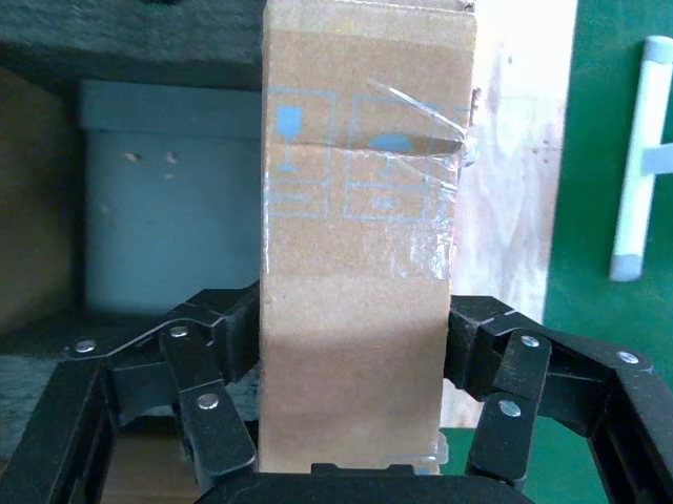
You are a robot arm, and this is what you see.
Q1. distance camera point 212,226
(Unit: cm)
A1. 39.2 cm

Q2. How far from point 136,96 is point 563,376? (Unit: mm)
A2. 372 mm

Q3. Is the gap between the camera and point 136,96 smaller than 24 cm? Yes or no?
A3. no

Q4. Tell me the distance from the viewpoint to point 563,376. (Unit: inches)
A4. 4.2 in

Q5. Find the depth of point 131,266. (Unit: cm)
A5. 39.0 cm

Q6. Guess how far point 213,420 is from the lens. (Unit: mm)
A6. 81 mm

